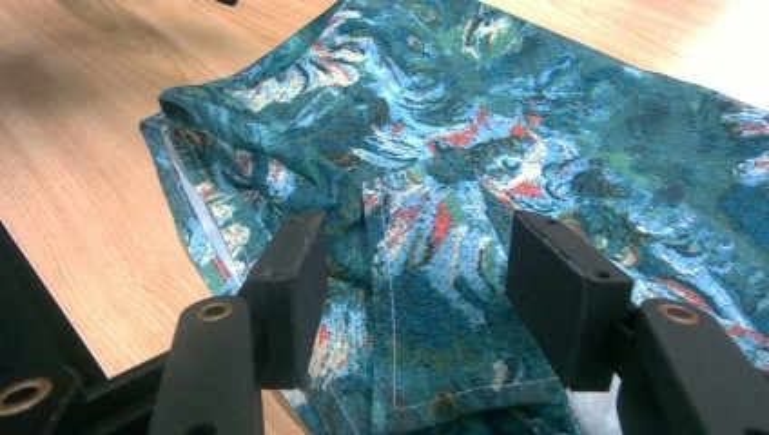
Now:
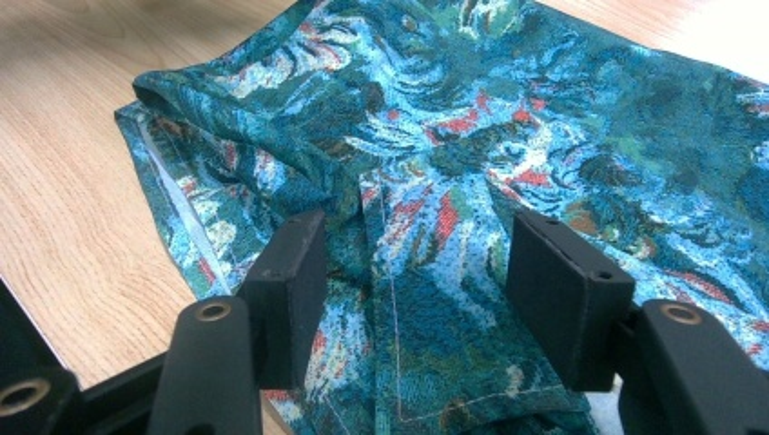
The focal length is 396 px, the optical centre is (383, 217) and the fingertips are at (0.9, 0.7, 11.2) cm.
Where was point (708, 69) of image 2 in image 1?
[695, 90]
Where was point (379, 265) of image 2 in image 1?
[379, 267]
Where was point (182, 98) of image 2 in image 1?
[203, 112]
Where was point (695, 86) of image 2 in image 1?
[683, 105]
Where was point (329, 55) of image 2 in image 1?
[339, 72]
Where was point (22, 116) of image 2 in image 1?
[56, 125]
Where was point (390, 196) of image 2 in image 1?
[391, 203]
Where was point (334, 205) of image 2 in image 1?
[339, 211]
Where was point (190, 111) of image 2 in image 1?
[210, 123]
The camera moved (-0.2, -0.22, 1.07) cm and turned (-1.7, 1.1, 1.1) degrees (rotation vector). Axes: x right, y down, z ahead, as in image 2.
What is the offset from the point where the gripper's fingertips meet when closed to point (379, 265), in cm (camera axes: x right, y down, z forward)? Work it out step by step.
Match in image 1: (379, 267)
Lens distortion: small
With the camera's turn undone = (379, 267) rotated by (1.7, -1.1, -1.1) degrees = (372, 255)
Parallax in y = 255 − 265 = -10 px
Pixels from centre = 255 − 217 = 38 px
Depth = (focal length × move down − pixels from centre × move ahead) / parallax = (396 × (-0.22) − 38 × 1.07) / (-10) = (-87.12 − 40.66) / (-10) = -127.78 / (-10) = 12.8 cm
Right of the camera = (x − centre x) × depth / focal length = (379 − 383) × 12.8 / 396 = -0.1 cm
Down from the camera = (y − centre y) × depth / focal length = (265 − 217) × 12.8 / 396 = 1.6 cm
From the fingertips = (right, down, depth) − fingertips = (-0.1, 1.6, 12.8) − (0.9, 0.7, 11.2) = (-1.0, 0.9, 1.6) cm
Between the fingers? maybe
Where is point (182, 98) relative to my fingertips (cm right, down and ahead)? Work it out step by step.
Match in image 1: (203, 112)
Lens distortion: small
With the camera's turn undone = (203, 112) rotated by (1.7, -1.1, -1.1) degrees = (190, 102)
Parallax in x = 190 − 182 = 8 px, too small to triangulate
Estimated depth ≈ 14.5 cm
Right of the camera = (x − centre x) × depth / focal length = (182 − 383) × 14.5 / 396 = -7.4 cm
Down from the camera = (y − centre y) × depth / focal length = (98 − 217) × 14.5 / 396 = -4.4 cm
From the fingertips = (right, down, depth) − fingertips = (-7.4, -4.4, 14.5) − (0.9, 0.7, 11.2) = (-8.3, -5.1, 3.3) cm
Between the fingers? no
